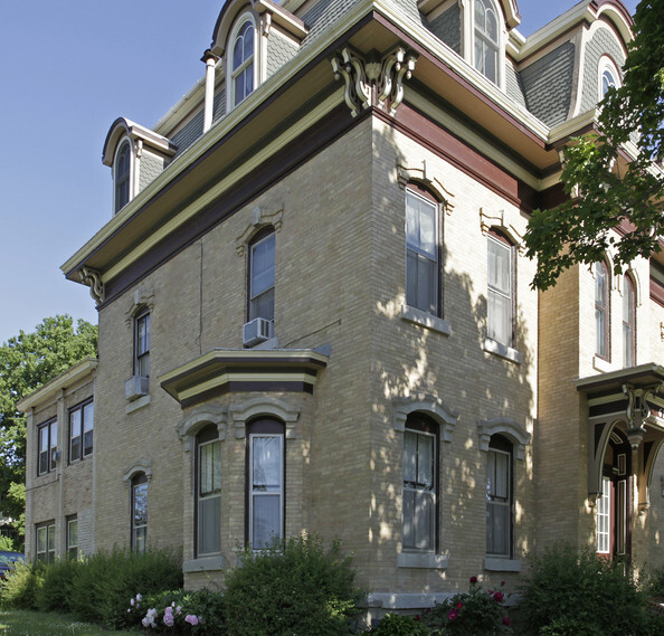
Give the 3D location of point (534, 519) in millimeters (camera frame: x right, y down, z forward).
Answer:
(3748, 3706, 17031)

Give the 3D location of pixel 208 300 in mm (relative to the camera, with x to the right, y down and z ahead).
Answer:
(-2553, -380, 19272)

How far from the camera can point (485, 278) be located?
55.0ft

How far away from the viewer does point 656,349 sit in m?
21.8

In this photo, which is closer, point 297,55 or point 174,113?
point 297,55

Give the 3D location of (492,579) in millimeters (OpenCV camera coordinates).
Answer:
(2728, 4431, 15742)

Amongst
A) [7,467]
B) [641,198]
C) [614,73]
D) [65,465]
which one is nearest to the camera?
[641,198]

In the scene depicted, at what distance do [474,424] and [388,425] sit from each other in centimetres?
226

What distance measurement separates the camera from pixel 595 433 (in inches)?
665

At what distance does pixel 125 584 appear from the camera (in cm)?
1695

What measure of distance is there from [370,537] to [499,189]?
286 inches

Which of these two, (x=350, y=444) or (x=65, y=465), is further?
(x=65, y=465)

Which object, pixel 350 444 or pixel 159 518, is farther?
pixel 159 518

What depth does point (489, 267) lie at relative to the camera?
17.2 m

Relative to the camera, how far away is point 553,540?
16.7 meters

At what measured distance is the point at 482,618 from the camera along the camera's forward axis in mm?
13762

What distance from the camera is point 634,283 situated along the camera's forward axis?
20263 millimetres

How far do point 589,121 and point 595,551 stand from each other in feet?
25.8

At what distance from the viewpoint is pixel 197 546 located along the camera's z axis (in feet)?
54.1

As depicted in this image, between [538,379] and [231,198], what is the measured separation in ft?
23.2

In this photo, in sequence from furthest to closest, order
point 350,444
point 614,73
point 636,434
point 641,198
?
point 614,73
point 636,434
point 350,444
point 641,198

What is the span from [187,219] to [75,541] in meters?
10.1

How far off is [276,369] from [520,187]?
6393 millimetres
